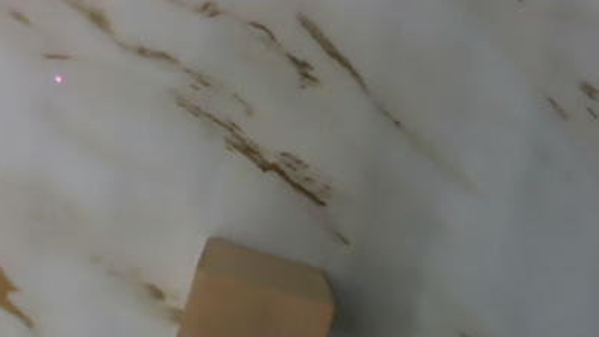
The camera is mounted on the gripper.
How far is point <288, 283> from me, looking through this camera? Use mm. Point <288, 283> sits about 301 mm away.
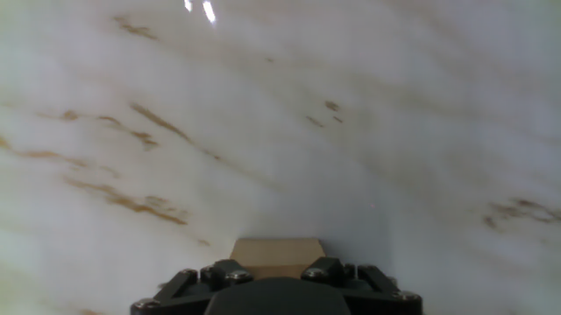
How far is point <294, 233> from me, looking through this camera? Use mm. Point <294, 233> sits about 287 mm away.
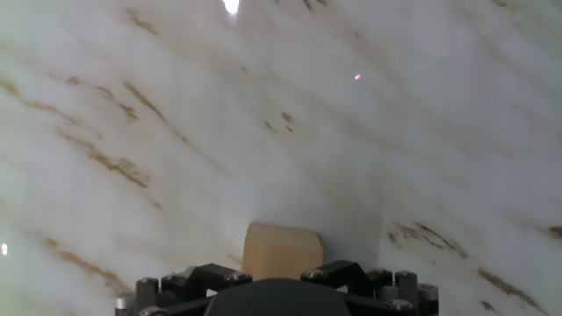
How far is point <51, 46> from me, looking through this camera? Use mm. Point <51, 46> sits about 341 mm away.
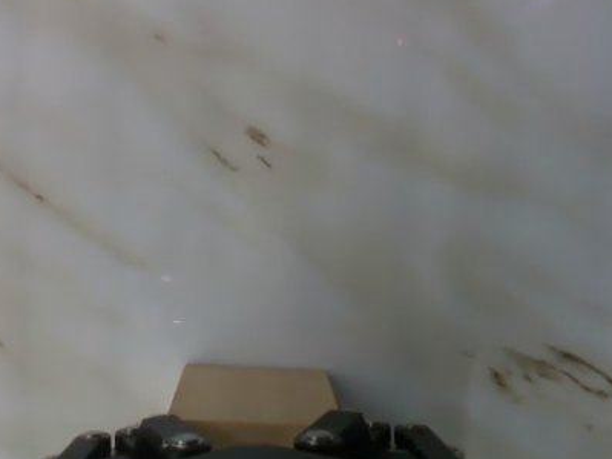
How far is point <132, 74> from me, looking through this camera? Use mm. Point <132, 74> sits about 273 mm away.
